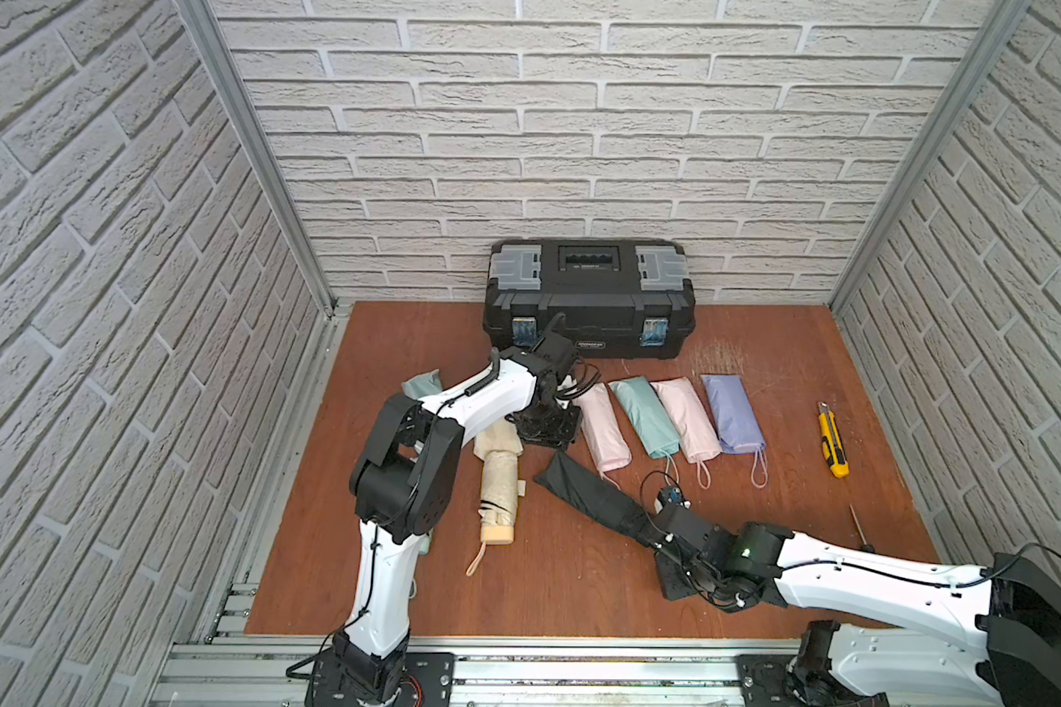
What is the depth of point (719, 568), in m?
0.630
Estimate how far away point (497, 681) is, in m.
0.768
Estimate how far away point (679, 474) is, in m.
0.956
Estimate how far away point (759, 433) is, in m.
0.993
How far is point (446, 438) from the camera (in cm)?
53.4
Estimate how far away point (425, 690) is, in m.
0.746
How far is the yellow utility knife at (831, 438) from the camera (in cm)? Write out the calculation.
Edge pixels: (820, 399), (842, 477)
Actual span ≈ 15.8 cm
Span in the image = √((842 - 820)² + (477 - 399)²) = 81 px
Focal length ≈ 530 px
Distance from the camera = focal length × actual span / span in the image = 530 × 15.8 / 81 = 103.4 cm
